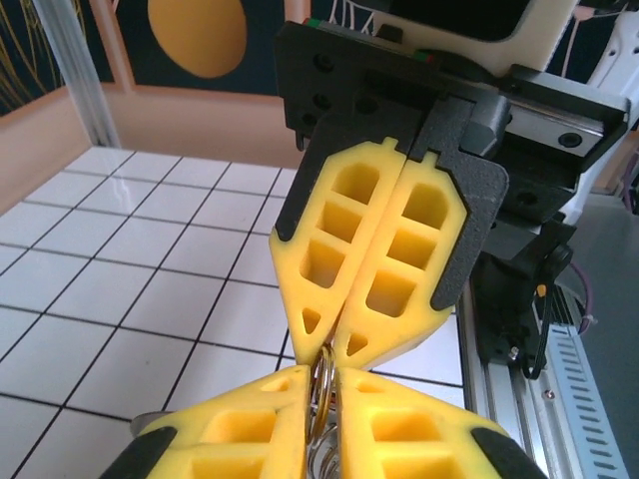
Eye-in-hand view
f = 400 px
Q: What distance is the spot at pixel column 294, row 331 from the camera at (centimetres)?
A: roughly 10.2 centimetres
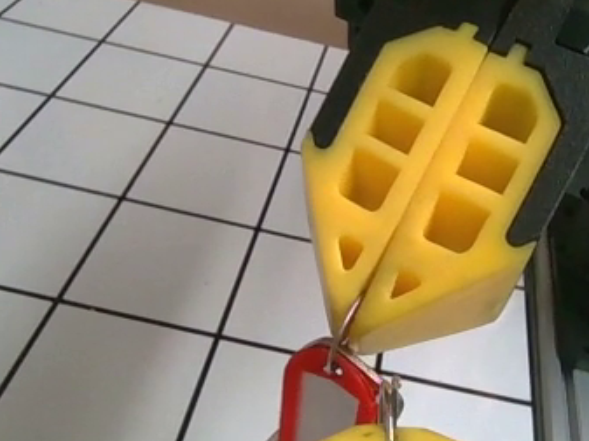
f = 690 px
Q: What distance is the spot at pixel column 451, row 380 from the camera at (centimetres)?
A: roughly 42.5 centimetres
